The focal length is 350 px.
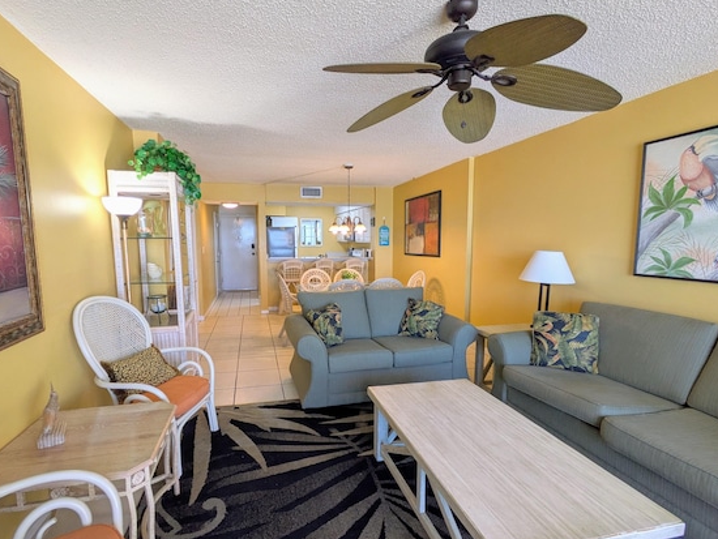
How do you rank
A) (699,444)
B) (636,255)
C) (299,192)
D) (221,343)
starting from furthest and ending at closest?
(299,192) → (221,343) → (636,255) → (699,444)

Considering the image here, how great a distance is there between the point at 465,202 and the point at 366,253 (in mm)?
3015

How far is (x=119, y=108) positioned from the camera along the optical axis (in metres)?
2.55

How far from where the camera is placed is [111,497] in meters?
1.05

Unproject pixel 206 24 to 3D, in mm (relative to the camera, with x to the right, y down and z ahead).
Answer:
(-691, -1104, 1584)

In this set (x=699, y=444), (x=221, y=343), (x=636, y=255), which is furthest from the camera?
(x=221, y=343)

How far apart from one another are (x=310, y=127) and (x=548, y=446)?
2778 mm

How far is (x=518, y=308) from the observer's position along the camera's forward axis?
3663 mm

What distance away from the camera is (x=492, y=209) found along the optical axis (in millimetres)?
4066

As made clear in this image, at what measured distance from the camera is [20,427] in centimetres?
144

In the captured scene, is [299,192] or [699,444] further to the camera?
[299,192]

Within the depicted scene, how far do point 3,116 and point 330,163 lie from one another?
11.3 ft

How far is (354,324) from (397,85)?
1989mm

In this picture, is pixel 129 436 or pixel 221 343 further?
pixel 221 343

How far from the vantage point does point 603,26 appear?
174 cm

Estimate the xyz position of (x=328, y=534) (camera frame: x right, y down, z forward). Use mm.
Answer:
(-146, 1220, 1585)

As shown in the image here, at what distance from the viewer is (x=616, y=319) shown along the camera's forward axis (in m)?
2.50

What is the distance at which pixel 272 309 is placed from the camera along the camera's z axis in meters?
6.56

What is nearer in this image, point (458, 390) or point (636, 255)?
point (458, 390)

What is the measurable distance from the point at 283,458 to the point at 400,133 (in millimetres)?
2824

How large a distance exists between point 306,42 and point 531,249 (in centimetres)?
277

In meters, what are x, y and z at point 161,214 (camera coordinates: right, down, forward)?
(-1.56, -0.43, 2.70)

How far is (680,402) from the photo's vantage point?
2.03 metres
